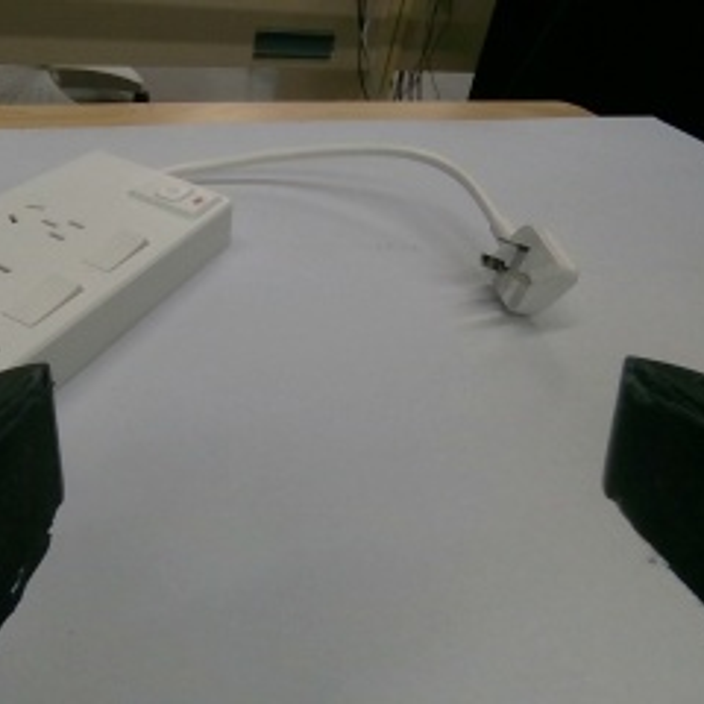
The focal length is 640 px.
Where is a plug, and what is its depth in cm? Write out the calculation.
Position in the image: (538, 274)
Endpoints: (509, 239), (549, 300)
Apparent size = sqrt((549 - 509)^2 + (300 - 239)^2) = 73 px
Actual size: about 3.5 cm
Distance from the camera = focal length * actual size / apparent size = 640 * 3.5 / 73 = 30.7 cm
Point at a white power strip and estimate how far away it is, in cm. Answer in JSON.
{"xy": [19, 286], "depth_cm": 24.1}
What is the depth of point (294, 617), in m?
0.182
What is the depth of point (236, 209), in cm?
36.2
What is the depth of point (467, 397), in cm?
26.7
